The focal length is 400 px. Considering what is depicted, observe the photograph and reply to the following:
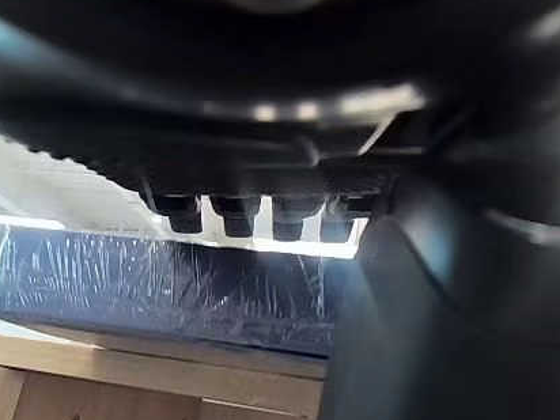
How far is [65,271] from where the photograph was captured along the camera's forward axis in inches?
5.23

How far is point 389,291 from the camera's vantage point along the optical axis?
56 mm

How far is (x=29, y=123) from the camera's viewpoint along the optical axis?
5.3 cm

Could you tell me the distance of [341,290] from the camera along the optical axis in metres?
0.116

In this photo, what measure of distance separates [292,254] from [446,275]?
7.9 centimetres

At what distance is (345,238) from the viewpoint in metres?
0.115

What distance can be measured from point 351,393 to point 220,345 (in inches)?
2.88

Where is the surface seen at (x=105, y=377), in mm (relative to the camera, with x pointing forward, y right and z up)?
(171, -79, -75)

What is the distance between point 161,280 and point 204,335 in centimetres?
2.4

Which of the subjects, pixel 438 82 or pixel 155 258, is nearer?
pixel 438 82

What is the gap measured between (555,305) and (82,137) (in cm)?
6.2

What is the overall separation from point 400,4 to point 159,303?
10.9cm

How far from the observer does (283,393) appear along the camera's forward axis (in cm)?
16.8

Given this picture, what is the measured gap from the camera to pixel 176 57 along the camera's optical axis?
4.7 cm

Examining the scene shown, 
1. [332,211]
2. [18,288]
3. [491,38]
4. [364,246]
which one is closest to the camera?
[491,38]

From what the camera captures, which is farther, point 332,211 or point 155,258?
point 155,258

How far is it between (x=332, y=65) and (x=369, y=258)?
0.031 metres

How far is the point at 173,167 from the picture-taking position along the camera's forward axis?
0.068 m

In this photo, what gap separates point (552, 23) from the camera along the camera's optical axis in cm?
4.2

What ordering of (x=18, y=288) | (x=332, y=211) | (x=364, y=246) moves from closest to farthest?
(x=364, y=246)
(x=332, y=211)
(x=18, y=288)

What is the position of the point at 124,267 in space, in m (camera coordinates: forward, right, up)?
(0.132, -0.052, -0.019)

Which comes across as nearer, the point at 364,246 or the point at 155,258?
the point at 364,246

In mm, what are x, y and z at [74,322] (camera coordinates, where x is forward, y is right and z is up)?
(126, -67, -37)
